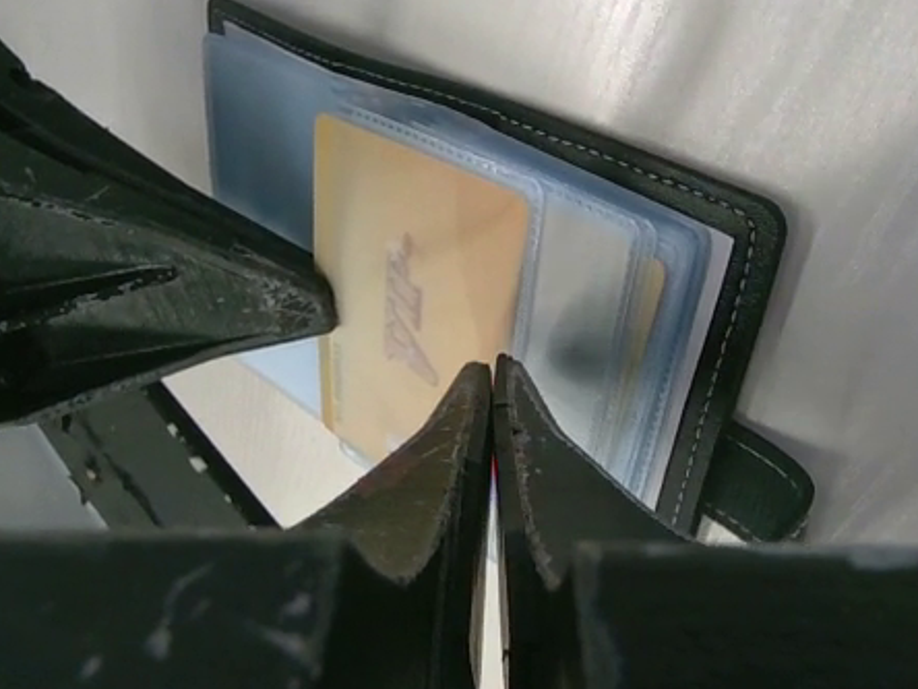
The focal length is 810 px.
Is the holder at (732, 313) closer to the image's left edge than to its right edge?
No
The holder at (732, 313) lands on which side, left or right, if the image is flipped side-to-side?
Left
